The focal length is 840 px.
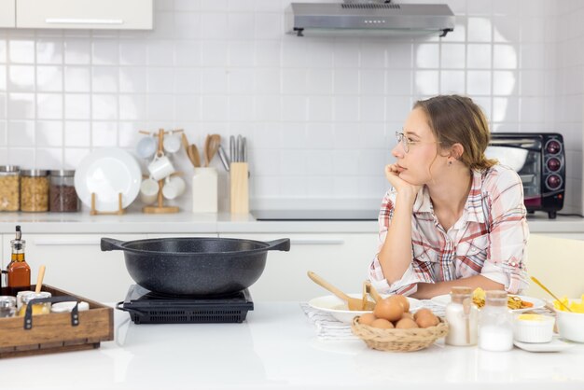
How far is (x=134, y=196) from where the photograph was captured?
12.9 ft

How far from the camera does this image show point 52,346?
1.62 metres

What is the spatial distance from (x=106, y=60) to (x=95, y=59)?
0.18 ft

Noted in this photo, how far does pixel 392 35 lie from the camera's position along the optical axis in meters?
4.10

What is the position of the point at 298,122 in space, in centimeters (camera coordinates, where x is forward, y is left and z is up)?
(418, -3, 36)

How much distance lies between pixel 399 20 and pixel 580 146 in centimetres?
111

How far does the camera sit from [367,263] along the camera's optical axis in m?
3.54

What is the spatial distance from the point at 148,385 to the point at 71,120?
2.87m

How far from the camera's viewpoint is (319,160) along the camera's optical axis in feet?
13.8

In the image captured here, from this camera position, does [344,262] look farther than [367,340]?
Yes

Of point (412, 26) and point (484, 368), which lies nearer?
point (484, 368)

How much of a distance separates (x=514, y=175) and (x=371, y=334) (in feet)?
3.22

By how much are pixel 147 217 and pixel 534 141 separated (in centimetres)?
175

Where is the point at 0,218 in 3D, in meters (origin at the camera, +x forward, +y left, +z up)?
(3.58, 1.25, -0.10)

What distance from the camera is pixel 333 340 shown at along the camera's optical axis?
5.71 ft

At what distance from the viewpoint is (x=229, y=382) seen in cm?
143

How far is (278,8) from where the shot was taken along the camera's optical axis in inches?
162

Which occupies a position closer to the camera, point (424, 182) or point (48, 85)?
point (424, 182)

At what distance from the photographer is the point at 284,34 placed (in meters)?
4.14

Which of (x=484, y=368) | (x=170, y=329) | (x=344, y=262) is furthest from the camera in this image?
(x=344, y=262)

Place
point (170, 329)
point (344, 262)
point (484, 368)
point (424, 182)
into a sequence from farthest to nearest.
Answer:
point (344, 262)
point (424, 182)
point (170, 329)
point (484, 368)

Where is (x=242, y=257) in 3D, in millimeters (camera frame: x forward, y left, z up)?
(1897, 113, -143)

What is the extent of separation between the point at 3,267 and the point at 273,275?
1.12 m
